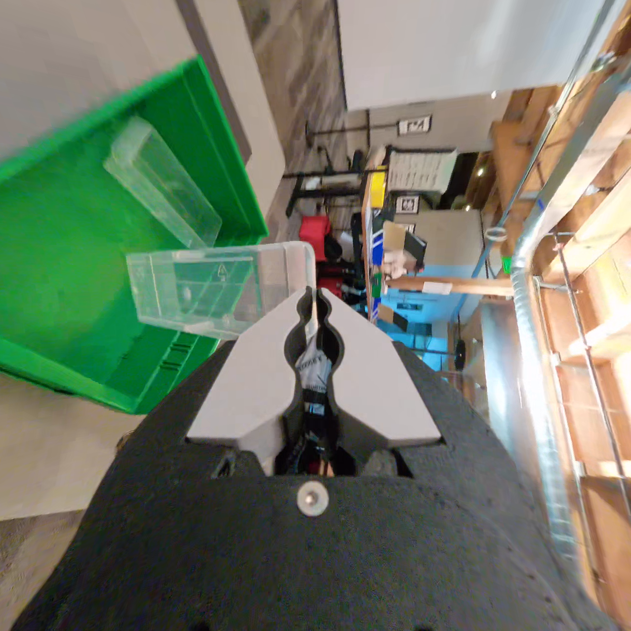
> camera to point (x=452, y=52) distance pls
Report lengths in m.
3.3
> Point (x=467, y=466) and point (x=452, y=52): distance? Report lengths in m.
4.9
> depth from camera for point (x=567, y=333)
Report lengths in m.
3.6
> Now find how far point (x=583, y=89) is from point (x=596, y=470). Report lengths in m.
4.2
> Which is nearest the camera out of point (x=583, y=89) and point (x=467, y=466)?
point (x=467, y=466)
